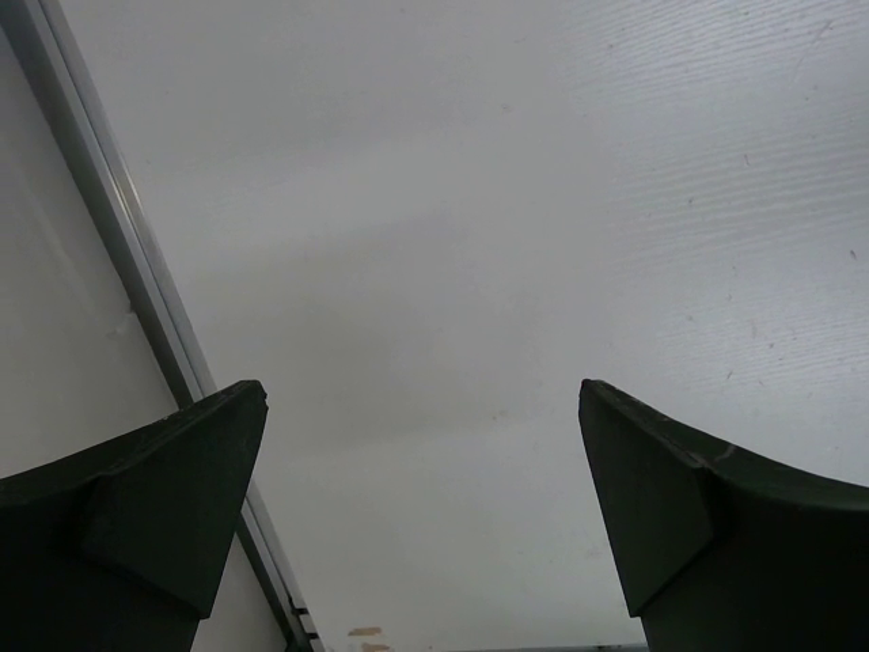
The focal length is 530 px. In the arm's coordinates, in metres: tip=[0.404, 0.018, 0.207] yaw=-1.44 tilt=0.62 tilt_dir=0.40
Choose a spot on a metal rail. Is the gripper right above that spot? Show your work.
Metal rail: at (136, 258)
Where the gripper would land: (485, 273)
Gap right in the image ≈ -0.275 m
Gap up in the image ≈ -0.002 m
Image right, in the arm's axes = (cos(yaw), sin(yaw)) = (cos(-1.44), sin(-1.44)) = (0.130, -0.991)
Image up, in the arm's axes = (-sin(yaw), cos(yaw)) = (0.991, 0.130)
Move = gap right × image right + gap up × image up = -0.275 × (0.130, -0.991) + (-0.002) × (0.991, 0.130) = (-0.038, 0.272) m
Goal = tip + move = (0.404, 0.018) + (-0.038, 0.272) = (0.366, 0.290) m
Distance to move = √((-0.038)² + 0.272²) = 0.275 m
Lined up (within 0.02 m)? 0.275 ≥ 0.02, so no
